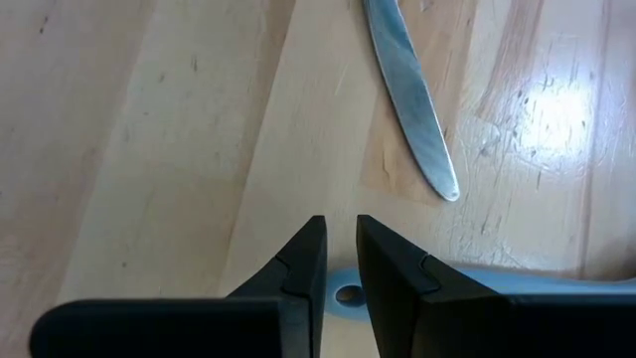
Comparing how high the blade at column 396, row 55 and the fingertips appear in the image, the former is higher.
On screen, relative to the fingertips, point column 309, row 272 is lower.
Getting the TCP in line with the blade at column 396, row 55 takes 2.4 cm to the right and 5.6 cm up.
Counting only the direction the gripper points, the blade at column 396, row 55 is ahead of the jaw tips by 5.5 cm.
